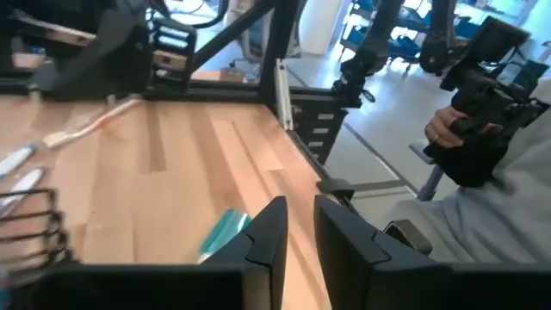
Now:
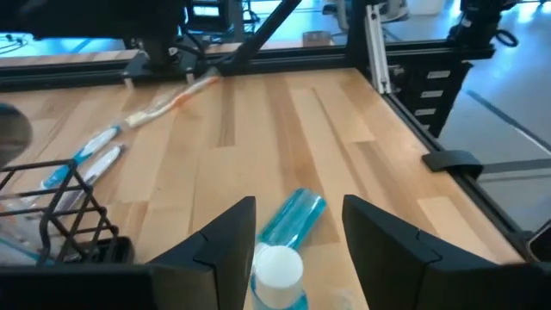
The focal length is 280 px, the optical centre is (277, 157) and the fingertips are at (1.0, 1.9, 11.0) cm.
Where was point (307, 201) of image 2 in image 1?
[236, 219]
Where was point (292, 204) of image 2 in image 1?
[225, 221]
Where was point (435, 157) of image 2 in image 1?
[325, 183]
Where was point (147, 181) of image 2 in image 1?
[81, 204]
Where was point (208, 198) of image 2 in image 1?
[148, 219]
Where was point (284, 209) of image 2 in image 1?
[219, 226]
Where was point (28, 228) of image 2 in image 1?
out of view
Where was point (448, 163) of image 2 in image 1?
[333, 188]
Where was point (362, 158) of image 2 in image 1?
[275, 184]
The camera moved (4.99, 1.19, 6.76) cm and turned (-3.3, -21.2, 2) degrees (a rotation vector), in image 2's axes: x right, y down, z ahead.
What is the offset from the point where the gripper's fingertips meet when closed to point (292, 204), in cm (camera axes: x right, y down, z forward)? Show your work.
In image 1: (225, 221)
Lens distortion: small
Corrected for the turn = (225, 221) rotated by (3.3, 21.2, -2) degrees = (332, 204)
Shift in x = 332 - 292 = 40 px
Pixels from centre = 332 - 277 = 55 px
Depth = (focal length × move right - pixels from centre × move ahead) / shift = (280 × 4.99 - 55 × 6.76) / 40 = (1397.2 - 371.8) / 40 = 1025.4 / 40 = 25.6 cm
Right of the camera = (x - centre x) × depth / focal length = (292 - 277) × 25.6 / 280 = 1.4 cm
Down from the camera = (y - centre y) × depth / focal length = (204 - 157) × 25.6 / 280 = 4.3 cm
From the fingertips = (right, down, depth) - fingertips = (1.4, 4.3, 25.6) - (1.0, 1.9, 11.0) = (0.4, 2.4, 14.6) cm
Between the fingers? no
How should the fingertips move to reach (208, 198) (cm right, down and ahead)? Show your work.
In image 1: (148, 219)
Lens distortion: small
Corrected for the turn = (148, 219) rotated by (3.3, 21.2, -2) degrees = (262, 200)
Shift in x = 262 - 208 = 54 px
Pixels from centre = 262 - 277 = -15 px
Depth = (focal length × move right - pixels from centre × move ahead) / shift = (280 × 4.99 - (-15) × 6.76) / 54 = (1397.2 - (-101.4)) / 54 = 1498.6 / 54 = 27.8 cm
Right of the camera = (x - centre x) × depth / focal length = (208 - 277) × 27.8 / 280 = -6.9 cm
Down from the camera = (y - centre y) × depth / focal length = (198 - 157) × 27.8 / 280 = 4.1 cm
From the fingertips = (right, down, depth) - fingertips = (-6.9, 4.1, 27.8) - (1.0, 1.9, 11.0) = (-7.9, 2.2, 16.8) cm
Between the fingers? no
